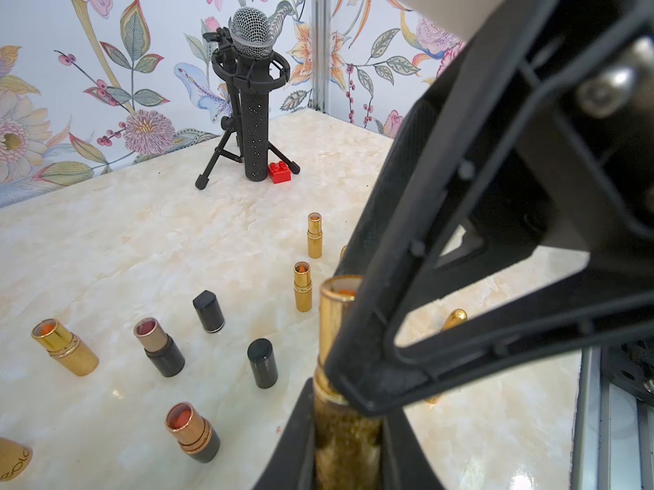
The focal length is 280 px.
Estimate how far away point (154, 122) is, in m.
0.536
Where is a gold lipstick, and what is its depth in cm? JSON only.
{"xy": [62, 344], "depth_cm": 22.2}
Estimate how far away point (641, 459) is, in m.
0.234
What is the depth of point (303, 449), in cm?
6.5
